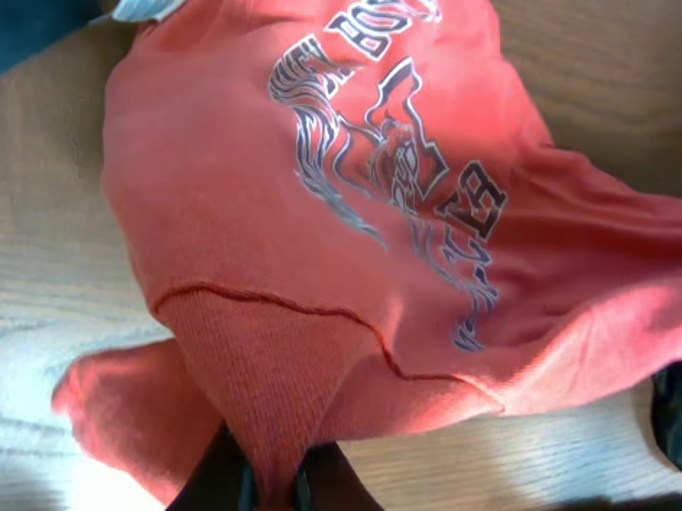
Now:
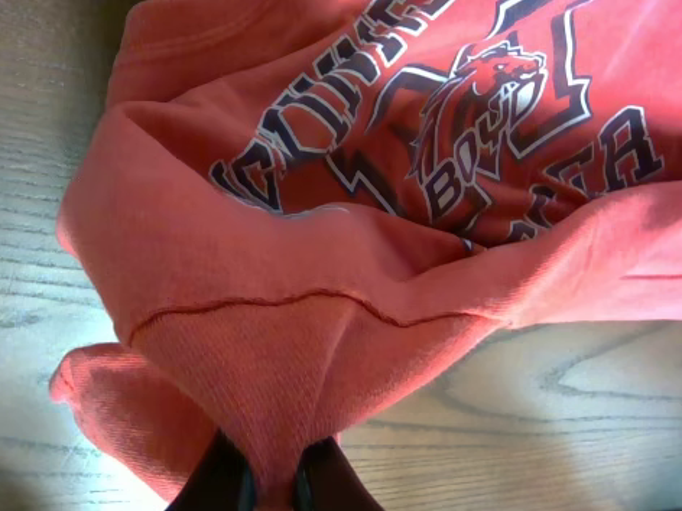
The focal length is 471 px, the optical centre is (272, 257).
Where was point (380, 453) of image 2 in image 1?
hidden
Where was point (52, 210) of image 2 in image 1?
[60, 244]
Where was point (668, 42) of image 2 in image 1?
[472, 119]
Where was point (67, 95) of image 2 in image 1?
[71, 169]
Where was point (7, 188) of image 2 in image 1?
[30, 230]
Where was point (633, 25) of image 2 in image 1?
[446, 109]
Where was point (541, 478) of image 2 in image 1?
[463, 464]
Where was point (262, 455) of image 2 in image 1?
on the gripper
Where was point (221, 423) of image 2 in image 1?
on the gripper
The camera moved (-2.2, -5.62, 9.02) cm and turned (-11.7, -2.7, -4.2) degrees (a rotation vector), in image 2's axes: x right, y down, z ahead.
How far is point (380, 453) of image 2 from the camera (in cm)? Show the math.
Match in image 1: hidden, so can't triangulate
Estimated depth ≈ 29.7 cm
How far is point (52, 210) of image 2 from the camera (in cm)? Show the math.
Match in image 1: (60, 244)
Lens distortion: small
Corrected for the turn = (60, 244) rotated by (11.7, 2.7, 4.2) degrees = (85, 132)
Disparity in y = 132 - 210 = -78 px
Pixels from centre = 132 - 257 = -125 px
Depth = (focal length * move down - pixels from centre * move ahead) / disparity = (471 * (-5.62) - (-125) * 9.02) / (-78) = (-2647.02 - (-1127.5)) / (-78) = -1519.52 / (-78) = 19.5 cm
